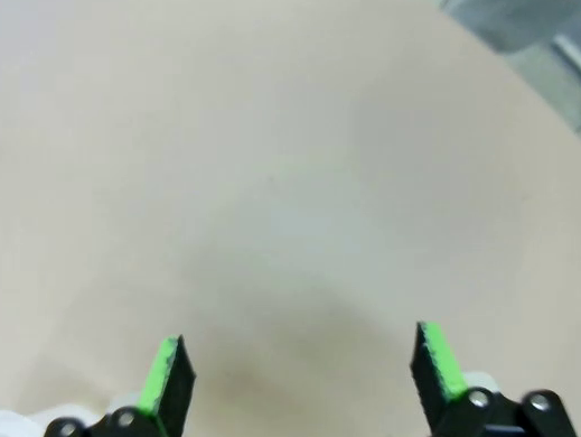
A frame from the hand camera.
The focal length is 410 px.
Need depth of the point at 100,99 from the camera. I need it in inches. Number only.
10.1
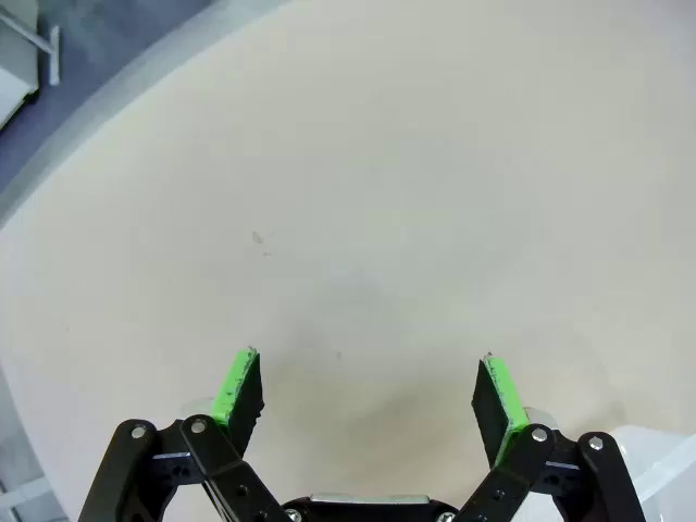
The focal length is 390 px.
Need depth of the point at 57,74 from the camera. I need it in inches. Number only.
48.6
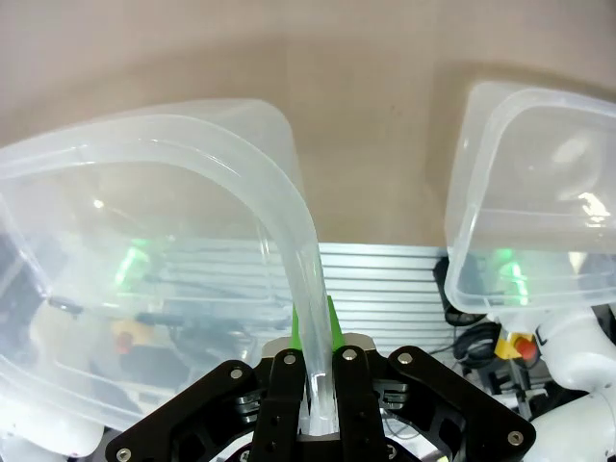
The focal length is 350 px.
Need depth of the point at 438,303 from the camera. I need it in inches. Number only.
25.8
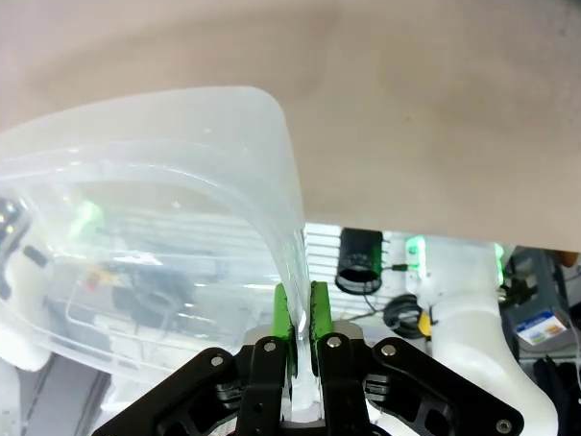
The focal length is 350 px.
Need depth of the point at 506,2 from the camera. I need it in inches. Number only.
7.8
